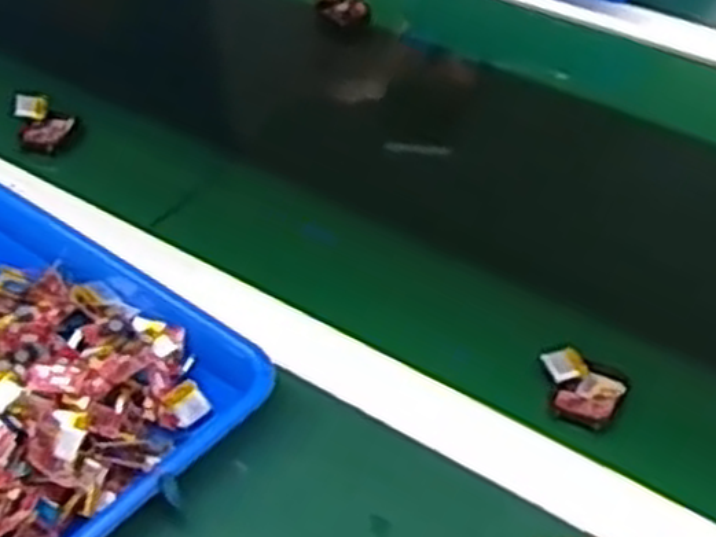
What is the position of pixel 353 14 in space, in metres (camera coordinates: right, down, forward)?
(-0.003, -0.206, 0.895)

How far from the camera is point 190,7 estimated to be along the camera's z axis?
7.170 feet

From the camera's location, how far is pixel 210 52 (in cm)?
227.3

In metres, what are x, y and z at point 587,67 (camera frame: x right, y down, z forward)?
(0.209, -0.182, 1.001)

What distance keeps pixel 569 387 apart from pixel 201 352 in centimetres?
20.7

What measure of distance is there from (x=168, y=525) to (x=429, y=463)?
135 mm

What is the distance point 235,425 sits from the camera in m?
0.564

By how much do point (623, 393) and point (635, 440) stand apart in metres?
0.029

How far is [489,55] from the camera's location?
102.5cm

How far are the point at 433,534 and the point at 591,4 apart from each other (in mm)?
548

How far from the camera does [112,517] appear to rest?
51.7cm

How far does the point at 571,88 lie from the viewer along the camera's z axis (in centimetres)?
101.9

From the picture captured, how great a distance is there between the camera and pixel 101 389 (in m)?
0.566

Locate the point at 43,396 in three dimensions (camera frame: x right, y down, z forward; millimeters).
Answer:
(-161, 65, 549)

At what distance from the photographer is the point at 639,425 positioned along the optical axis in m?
0.575

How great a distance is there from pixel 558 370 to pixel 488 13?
512 millimetres

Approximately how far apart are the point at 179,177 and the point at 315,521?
27.7 cm

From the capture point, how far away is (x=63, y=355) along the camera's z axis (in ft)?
1.841
